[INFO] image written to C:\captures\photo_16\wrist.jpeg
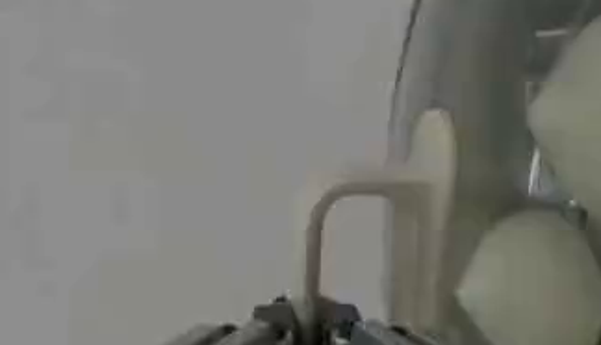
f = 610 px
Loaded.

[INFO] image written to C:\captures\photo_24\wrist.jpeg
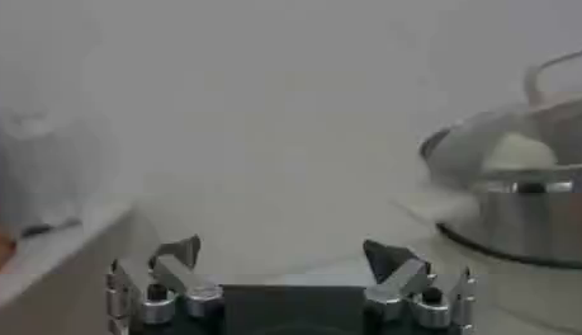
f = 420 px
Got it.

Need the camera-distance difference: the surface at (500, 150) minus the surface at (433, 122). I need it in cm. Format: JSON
{"estimate_cm": -21.2}
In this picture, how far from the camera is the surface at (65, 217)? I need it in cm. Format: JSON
{"estimate_cm": 72.4}
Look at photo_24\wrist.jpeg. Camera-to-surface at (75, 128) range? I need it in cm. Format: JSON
{"estimate_cm": 74.2}
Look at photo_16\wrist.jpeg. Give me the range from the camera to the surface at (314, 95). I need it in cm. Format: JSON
{"estimate_cm": 47.8}
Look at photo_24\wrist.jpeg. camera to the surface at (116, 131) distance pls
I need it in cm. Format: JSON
{"estimate_cm": 73.8}
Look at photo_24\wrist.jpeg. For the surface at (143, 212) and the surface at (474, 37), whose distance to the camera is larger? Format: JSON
{"estimate": "surface at (143, 212)"}
